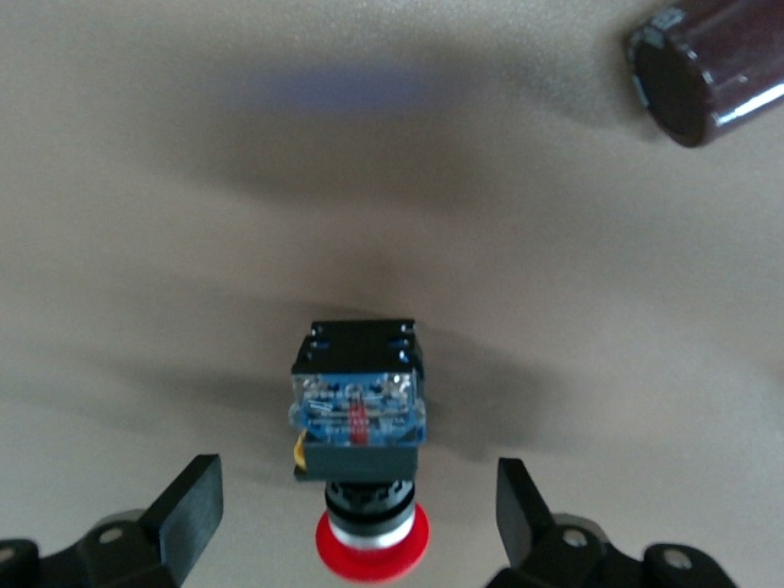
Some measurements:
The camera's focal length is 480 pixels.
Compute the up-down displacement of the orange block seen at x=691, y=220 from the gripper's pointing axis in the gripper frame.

There isn't an orange block in this view.

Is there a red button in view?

Yes

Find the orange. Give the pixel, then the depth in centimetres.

There isn't an orange in this view.

